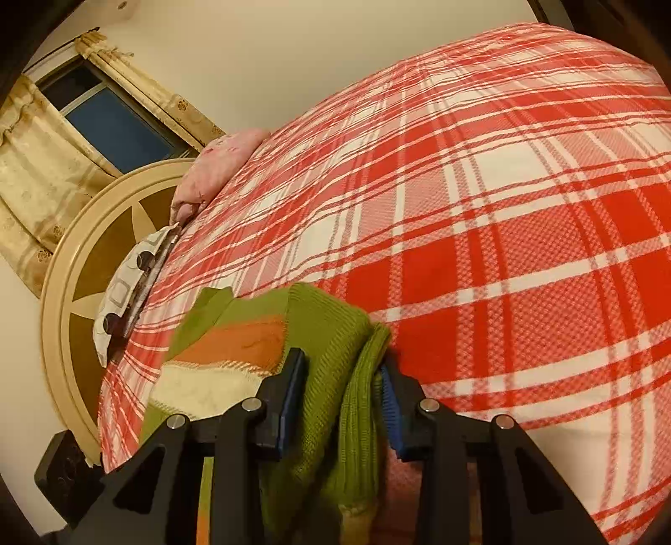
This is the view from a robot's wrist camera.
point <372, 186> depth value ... 19.9 cm
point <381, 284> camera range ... 13.8 cm
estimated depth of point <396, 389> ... 8.3 cm
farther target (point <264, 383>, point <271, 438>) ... Point <264, 383>
